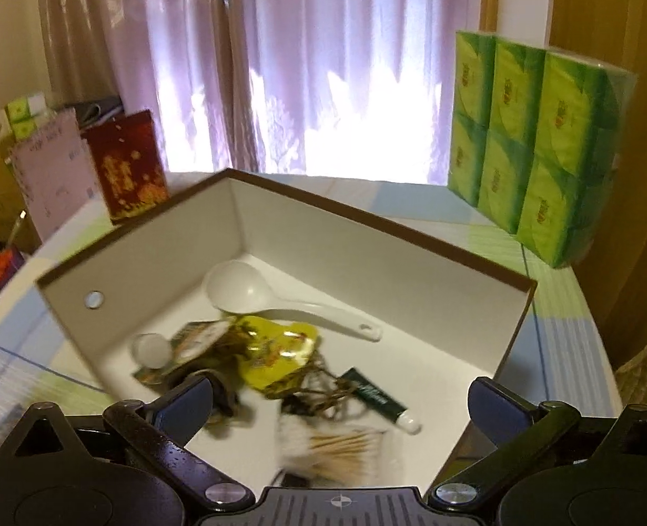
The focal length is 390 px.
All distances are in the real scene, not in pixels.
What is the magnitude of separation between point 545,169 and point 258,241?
0.36m

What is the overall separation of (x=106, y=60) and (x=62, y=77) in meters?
0.32

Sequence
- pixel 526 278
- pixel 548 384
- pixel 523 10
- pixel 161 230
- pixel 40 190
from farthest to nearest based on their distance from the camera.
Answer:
pixel 40 190, pixel 523 10, pixel 161 230, pixel 548 384, pixel 526 278

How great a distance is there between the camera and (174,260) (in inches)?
16.30

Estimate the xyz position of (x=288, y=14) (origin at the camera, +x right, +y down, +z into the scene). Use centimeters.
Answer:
(-13.5, -90.3, 122.0)

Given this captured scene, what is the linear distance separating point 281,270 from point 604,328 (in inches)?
29.49

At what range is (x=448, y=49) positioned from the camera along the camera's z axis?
1.17m

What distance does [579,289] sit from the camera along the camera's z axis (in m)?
0.41

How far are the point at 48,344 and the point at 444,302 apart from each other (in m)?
0.44

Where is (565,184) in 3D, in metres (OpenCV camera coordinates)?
(0.280, -0.096, 0.389)

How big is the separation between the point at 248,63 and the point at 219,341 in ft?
4.14

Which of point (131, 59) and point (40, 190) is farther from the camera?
point (131, 59)

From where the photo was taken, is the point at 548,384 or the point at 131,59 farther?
the point at 131,59

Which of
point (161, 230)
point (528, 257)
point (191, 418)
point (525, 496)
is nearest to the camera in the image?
point (525, 496)

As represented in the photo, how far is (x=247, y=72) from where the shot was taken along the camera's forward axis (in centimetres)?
131.5

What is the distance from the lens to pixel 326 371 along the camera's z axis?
1.054ft

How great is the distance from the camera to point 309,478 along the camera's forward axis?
0.25 m

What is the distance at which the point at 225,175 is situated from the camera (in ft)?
1.41

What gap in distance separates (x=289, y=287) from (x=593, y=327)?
35.5 cm

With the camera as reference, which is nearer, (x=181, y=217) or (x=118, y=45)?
(x=181, y=217)

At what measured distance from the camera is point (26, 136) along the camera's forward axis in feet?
3.04

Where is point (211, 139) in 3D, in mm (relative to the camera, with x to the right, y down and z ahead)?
(-465, -511, 1527)

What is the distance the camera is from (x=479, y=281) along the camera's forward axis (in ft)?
0.95
